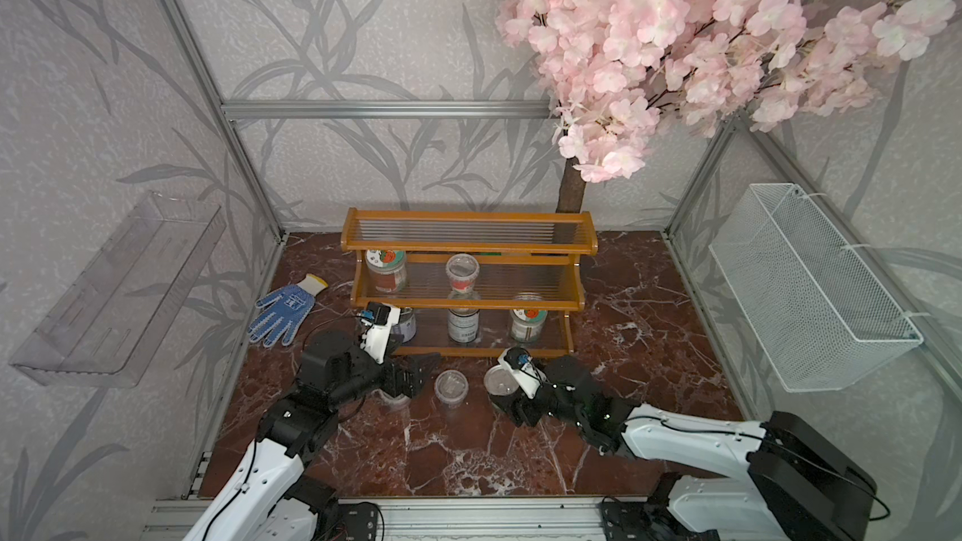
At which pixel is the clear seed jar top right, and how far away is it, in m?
(452, 387), 0.865 m
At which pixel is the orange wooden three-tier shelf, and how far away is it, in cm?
(462, 283), 87.3 cm
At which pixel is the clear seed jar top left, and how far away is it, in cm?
(381, 405), 89.8 cm
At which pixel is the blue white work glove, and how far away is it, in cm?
(283, 310), 105.5 cm
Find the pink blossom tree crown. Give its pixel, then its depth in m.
(613, 64), 0.516 m
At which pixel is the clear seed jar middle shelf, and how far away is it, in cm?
(462, 269), 86.8 cm
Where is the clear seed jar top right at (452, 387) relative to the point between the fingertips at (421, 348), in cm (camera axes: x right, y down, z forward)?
5.3, 10.5, 12.0
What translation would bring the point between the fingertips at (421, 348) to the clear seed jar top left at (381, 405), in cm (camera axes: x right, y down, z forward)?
-10.0, 15.4, 15.4
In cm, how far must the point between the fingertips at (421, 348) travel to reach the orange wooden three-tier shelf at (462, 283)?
18.5
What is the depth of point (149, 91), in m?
0.769
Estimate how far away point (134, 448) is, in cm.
73.4
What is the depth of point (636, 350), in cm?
99.0
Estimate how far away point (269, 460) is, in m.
0.503
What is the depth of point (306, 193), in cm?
117.3
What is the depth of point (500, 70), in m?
0.923
